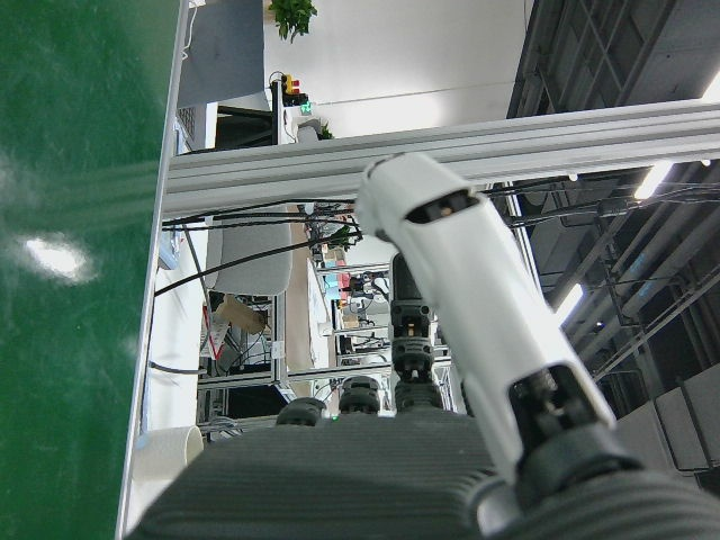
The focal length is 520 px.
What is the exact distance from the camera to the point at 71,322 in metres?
0.23

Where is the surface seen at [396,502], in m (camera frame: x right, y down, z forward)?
(0.005, 0.030, 0.069)

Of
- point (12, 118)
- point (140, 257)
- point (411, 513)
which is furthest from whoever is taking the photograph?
point (140, 257)

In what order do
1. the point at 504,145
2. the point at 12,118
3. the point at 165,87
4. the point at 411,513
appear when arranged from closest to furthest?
the point at 411,513
the point at 12,118
the point at 165,87
the point at 504,145

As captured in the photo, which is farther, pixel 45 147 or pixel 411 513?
pixel 45 147

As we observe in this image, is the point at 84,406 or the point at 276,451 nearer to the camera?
the point at 276,451

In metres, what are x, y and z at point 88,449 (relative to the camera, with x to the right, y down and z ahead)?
(-0.123, 0.079, 0.234)

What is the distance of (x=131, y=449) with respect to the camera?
0.900 ft

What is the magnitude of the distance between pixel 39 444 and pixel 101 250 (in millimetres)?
102

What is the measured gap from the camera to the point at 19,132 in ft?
0.68

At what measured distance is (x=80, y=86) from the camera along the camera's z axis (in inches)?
10.25

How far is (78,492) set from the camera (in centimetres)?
22.2

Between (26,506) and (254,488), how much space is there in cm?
16.6

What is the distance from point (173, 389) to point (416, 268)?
3.451ft

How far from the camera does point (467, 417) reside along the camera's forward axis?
0.10 meters

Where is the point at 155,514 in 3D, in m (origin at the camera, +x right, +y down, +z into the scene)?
(-0.028, 0.033, 0.072)

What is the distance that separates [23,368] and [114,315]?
0.08 meters

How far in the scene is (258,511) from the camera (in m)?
0.07

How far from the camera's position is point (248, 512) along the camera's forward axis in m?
0.07

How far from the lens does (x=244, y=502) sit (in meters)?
0.07

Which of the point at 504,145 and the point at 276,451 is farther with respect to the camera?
the point at 504,145

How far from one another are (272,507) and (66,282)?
0.20 meters
